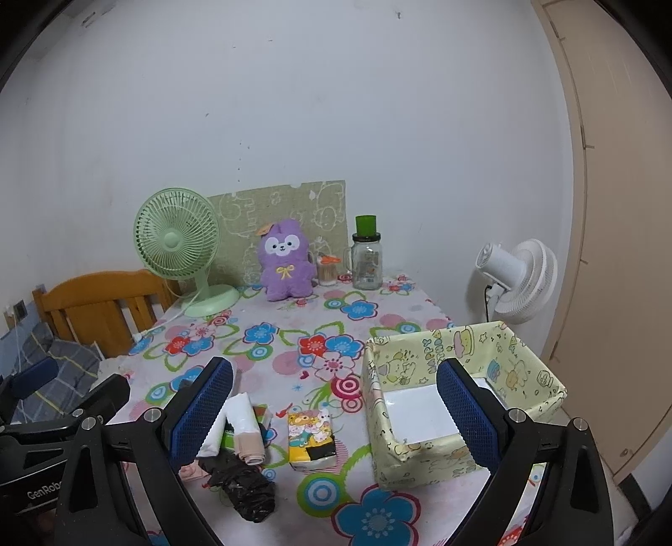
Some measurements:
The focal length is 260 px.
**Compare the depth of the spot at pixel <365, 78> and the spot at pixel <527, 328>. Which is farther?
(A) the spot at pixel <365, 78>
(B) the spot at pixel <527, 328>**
B

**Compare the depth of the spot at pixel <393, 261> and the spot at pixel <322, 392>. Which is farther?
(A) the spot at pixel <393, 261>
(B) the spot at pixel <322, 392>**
A

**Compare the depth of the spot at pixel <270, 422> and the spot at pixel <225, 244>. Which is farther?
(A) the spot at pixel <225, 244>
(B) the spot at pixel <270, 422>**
A

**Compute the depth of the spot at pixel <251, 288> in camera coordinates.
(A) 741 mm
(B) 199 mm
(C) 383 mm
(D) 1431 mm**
A

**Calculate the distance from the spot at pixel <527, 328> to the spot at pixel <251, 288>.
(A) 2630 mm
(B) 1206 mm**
B

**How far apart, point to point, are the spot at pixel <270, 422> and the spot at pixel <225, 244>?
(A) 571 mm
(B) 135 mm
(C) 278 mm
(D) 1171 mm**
A

